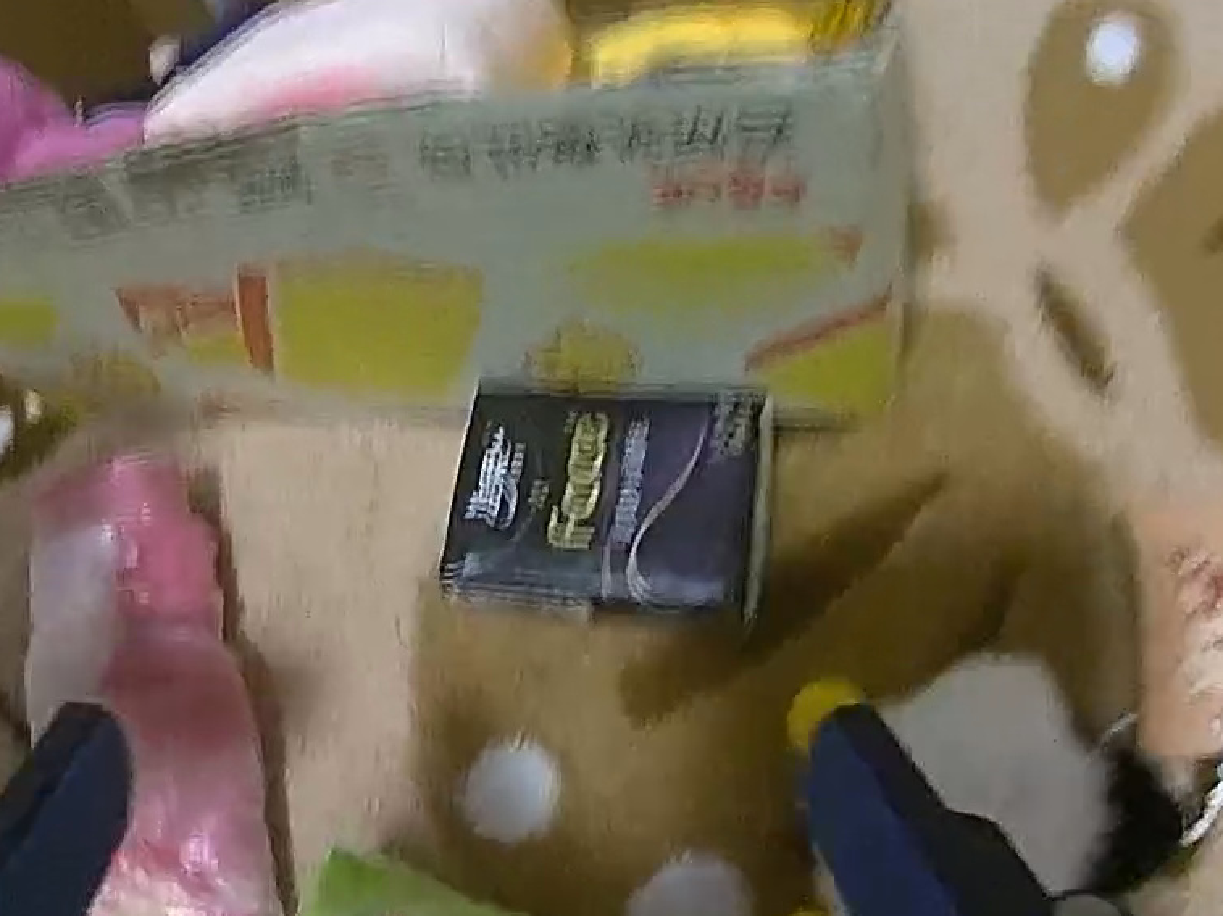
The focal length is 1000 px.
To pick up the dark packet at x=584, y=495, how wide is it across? Around 4.5cm across.
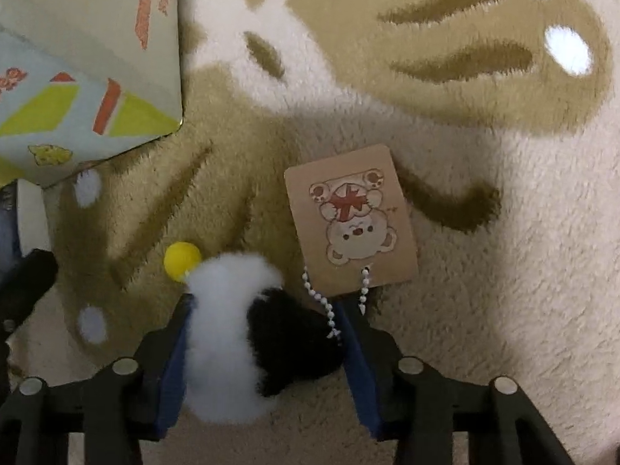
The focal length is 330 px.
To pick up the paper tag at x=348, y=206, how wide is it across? Around 3.9cm across.
